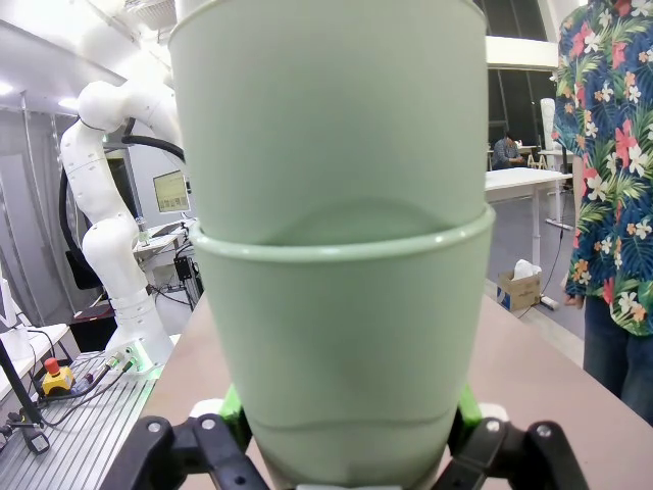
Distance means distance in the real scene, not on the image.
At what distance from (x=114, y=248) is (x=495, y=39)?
640.6 centimetres

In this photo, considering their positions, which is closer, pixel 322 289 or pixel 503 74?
pixel 322 289

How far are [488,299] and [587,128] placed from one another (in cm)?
38.4

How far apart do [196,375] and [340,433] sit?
1.813 feet

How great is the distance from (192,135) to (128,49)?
416.5cm

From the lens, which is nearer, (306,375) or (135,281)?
(306,375)

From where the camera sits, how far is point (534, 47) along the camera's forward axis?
15.977ft

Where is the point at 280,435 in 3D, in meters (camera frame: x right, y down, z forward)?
(-0.012, 0.046, 0.087)

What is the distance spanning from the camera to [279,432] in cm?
8.7

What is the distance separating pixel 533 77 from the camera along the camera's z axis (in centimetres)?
515.8

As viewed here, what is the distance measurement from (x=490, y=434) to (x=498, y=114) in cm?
652.9

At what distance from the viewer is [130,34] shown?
253.8 cm

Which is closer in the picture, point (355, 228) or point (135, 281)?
point (355, 228)

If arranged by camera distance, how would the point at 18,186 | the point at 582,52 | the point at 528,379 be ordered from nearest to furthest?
the point at 528,379 < the point at 582,52 < the point at 18,186

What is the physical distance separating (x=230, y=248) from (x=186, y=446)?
6.0cm

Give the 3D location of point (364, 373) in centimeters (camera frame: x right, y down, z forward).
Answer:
(0.8, 2.4, 7.3)

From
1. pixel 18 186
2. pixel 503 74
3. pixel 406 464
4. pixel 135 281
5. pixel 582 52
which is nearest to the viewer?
pixel 406 464

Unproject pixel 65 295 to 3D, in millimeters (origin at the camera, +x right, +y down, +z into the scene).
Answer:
(-3389, 476, 3880)

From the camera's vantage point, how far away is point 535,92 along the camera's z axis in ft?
17.213

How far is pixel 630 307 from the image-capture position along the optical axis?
476mm

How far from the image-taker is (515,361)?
1.444 ft

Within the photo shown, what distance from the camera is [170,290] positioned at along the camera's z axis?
2547mm

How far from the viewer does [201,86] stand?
0.200ft
